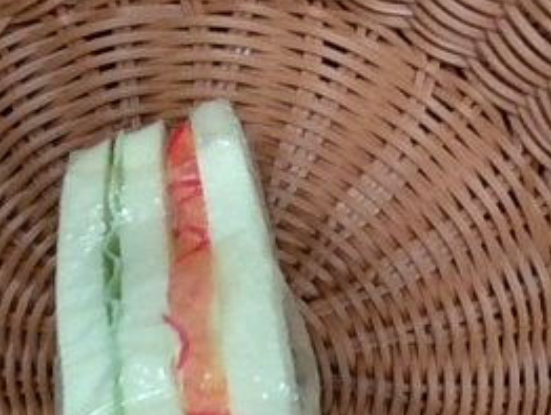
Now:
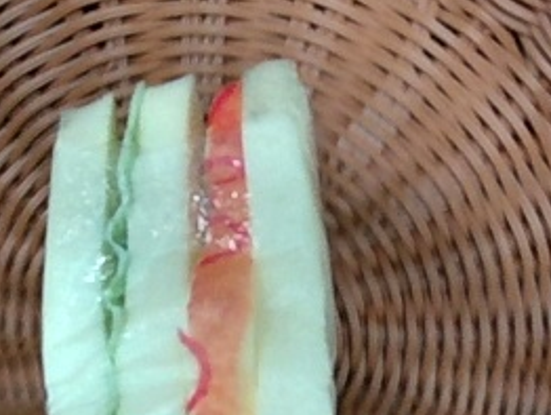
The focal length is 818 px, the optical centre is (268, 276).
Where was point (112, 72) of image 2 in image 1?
[125, 129]
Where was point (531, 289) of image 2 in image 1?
[509, 348]
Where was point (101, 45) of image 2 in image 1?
[116, 103]
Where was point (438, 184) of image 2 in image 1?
[427, 246]
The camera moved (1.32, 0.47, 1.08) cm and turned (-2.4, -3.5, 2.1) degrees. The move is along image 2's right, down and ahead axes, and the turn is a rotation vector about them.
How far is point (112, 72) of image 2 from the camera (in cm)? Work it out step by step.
Same point in image 1: (125, 129)
Lens distortion: small
Corrected for the turn = (125, 129) rotated by (2.4, 3.5, -2.1) degrees = (169, 99)
Shift in x = 169 - 112 = 57 px
Pixels from centre = 169 - 268 = -99 px
Depth = (focal length * move right - pixels from centre * move ahead) / shift = (818 * 1.32 - (-99) * 1.08) / 57 = (1079.76 - (-106.92)) / 57 = 1186.68 / 57 = 20.8 cm
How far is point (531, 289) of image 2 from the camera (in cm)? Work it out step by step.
Same point in image 1: (509, 348)
Lens distortion: small
Corrected for the turn = (509, 348) rotated by (2.4, 3.5, -2.1) degrees = (566, 305)
Shift in x = 566 - 531 = 35 px
Pixels from centre = 566 - 268 = 298 px
Depth = (focal length * move right - pixels from centre * move ahead) / shift = (818 * 1.32 - 298 * 1.08) / 35 = (1079.76 - 321.84) / 35 = 757.92 / 35 = 21.7 cm
